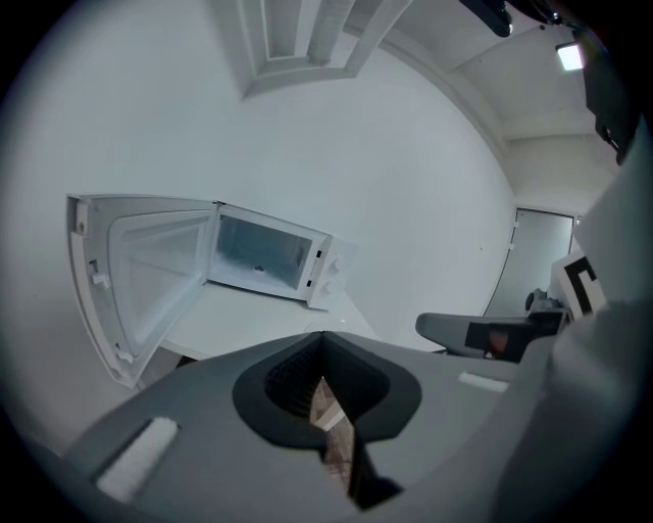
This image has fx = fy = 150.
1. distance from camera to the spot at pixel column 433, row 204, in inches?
36.7 in
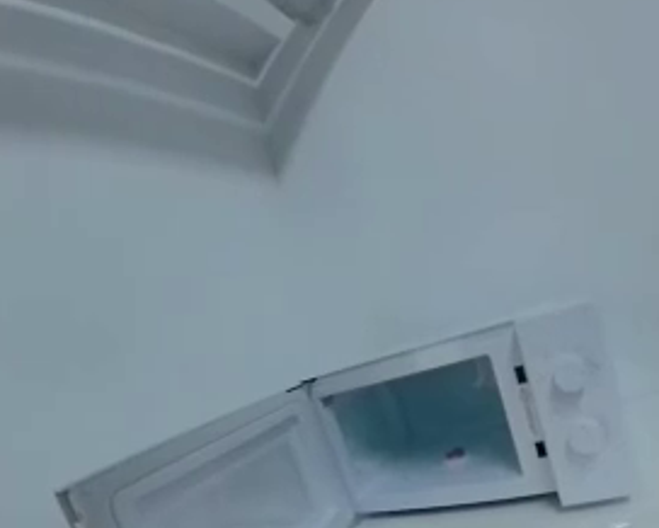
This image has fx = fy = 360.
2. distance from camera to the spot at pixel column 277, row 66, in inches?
45.8 in
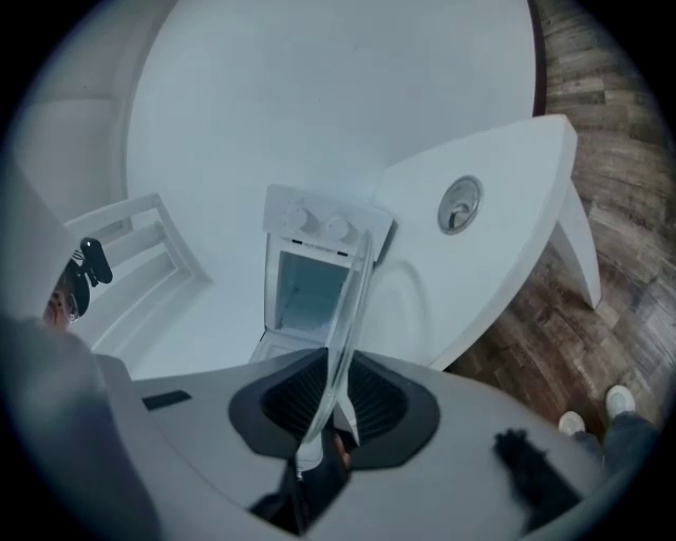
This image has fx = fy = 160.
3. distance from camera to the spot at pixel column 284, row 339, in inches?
18.3 in
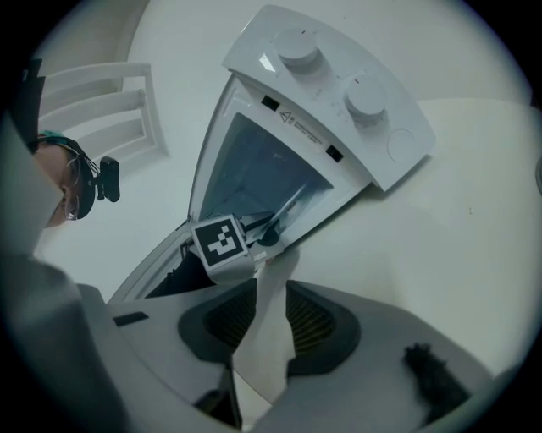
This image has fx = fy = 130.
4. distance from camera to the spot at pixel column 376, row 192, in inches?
6.1 in
